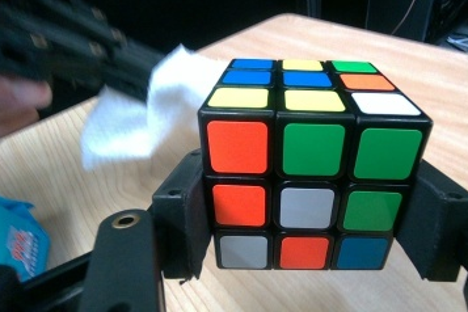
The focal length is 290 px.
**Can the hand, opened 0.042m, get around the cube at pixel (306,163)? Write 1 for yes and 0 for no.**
0

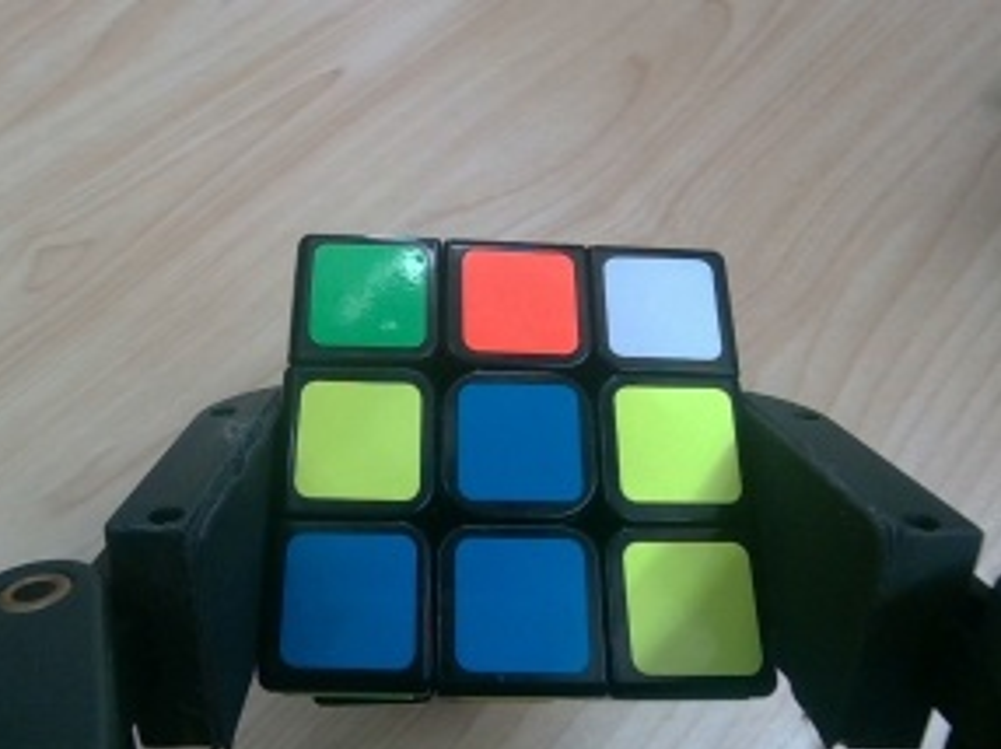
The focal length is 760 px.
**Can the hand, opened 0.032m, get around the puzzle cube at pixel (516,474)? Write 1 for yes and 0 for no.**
0

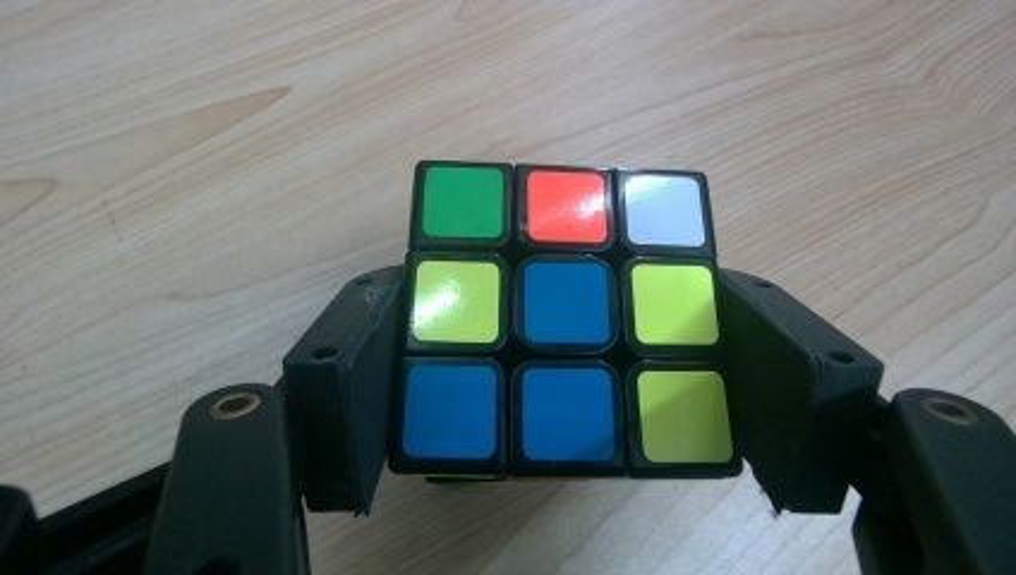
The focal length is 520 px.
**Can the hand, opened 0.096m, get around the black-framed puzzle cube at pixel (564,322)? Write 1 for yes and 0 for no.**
1

